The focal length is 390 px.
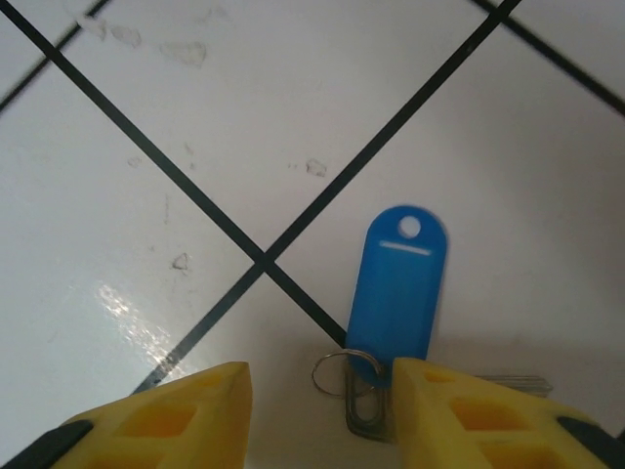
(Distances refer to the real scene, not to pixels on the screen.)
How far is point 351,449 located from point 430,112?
0.318ft

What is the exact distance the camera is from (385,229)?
108 millimetres

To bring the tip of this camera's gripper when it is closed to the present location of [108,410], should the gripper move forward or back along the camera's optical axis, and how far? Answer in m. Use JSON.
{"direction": "back", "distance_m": 0.025}

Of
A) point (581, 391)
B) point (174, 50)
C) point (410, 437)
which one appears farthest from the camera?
point (174, 50)

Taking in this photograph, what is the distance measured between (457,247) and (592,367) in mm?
46

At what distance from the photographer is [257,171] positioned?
0.115m

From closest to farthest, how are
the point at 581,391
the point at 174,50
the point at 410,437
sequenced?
the point at 410,437 < the point at 581,391 < the point at 174,50

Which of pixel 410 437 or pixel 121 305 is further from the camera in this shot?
pixel 121 305

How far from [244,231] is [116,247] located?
0.040 metres

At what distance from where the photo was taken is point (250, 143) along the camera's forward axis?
0.380ft

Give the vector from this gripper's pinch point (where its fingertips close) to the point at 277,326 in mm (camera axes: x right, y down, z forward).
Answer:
(-12, -9, 16)

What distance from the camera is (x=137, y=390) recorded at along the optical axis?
0.364 feet

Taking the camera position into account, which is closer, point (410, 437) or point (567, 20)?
point (410, 437)

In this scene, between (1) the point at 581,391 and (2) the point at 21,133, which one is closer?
(1) the point at 581,391

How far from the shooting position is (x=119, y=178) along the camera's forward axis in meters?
0.119

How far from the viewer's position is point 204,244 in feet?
0.373

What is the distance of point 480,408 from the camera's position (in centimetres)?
7.0

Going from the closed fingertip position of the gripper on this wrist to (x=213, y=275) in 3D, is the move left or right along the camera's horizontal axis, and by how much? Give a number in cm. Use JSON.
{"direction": "left", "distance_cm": 3.1}

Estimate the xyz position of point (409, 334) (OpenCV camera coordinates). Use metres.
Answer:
(0.026, 0.025, 0.102)

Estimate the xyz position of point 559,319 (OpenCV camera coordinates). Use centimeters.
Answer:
(6.6, 2.2, 10.2)

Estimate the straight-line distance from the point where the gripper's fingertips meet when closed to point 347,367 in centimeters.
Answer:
1.5

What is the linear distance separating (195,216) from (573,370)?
112 mm

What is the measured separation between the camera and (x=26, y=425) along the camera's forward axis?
113 millimetres

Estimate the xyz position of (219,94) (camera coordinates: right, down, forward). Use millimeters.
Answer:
(-29, -44, 119)

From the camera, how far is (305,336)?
108 millimetres

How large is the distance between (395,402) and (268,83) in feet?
0.314
